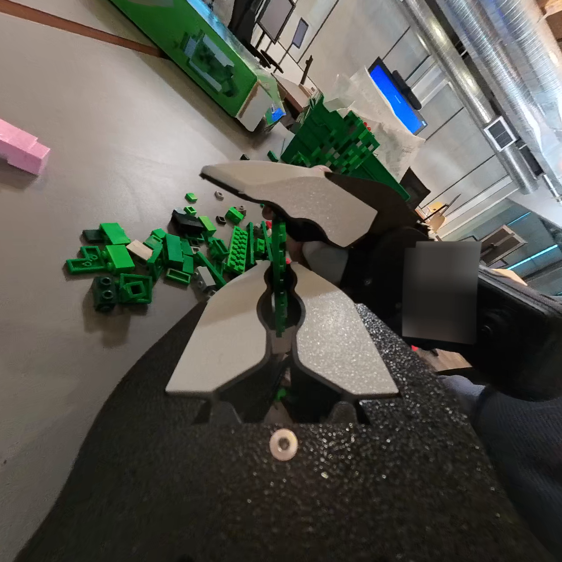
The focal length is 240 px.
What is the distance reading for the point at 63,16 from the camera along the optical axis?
0.824ft

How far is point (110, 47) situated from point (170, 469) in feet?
1.42

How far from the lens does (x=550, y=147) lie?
3.94 meters

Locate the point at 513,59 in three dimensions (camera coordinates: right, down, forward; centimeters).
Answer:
(335.3, -318.4, 339.5)

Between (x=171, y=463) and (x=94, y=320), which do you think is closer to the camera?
(x=171, y=463)

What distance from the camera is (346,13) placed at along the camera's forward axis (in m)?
4.50

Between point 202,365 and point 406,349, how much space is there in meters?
0.06

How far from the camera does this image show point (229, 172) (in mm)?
101

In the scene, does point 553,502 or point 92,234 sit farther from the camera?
point 553,502

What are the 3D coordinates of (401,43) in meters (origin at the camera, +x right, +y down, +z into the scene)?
(2.358, -4.651, 4.616)

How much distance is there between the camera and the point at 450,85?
15.850 feet

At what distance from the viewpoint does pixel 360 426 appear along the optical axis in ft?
0.17

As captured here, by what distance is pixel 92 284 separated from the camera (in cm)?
12.2

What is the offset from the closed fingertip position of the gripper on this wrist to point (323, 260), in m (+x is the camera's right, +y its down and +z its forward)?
(0.030, -0.006, 0.027)

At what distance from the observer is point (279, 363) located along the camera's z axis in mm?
173

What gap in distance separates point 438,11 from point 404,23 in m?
0.58

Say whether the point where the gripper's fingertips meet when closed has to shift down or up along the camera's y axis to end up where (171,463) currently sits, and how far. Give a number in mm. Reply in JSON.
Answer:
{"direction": "down", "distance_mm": 45}

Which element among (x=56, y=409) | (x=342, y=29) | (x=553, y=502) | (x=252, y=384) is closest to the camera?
(x=252, y=384)

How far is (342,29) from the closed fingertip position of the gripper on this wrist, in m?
6.77

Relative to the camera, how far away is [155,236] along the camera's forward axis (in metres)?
0.17

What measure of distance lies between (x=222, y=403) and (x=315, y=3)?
22.882 feet

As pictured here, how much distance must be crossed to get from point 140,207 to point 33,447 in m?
0.15

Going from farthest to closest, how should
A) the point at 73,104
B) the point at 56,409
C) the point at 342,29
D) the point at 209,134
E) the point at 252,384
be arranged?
the point at 342,29 > the point at 209,134 > the point at 73,104 > the point at 56,409 > the point at 252,384

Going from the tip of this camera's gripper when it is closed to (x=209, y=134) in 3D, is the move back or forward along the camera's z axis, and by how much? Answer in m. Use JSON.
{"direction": "forward", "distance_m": 0.185}

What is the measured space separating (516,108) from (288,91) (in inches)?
190.35

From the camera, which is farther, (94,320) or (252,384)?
(94,320)

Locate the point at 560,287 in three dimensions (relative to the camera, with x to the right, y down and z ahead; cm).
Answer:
(541.5, 13.3, 457.0)
